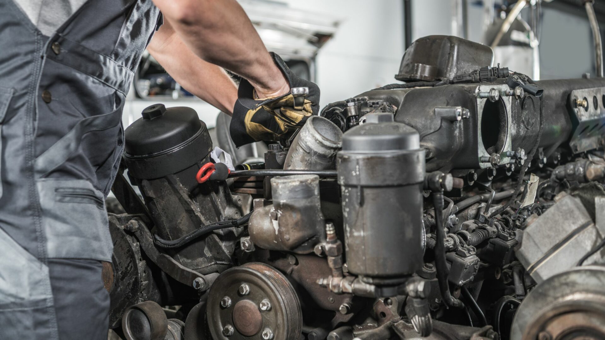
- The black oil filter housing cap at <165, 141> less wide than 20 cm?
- Yes
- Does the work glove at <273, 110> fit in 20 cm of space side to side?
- Yes
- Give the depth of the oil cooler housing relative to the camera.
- I'd estimate 100.5 cm.
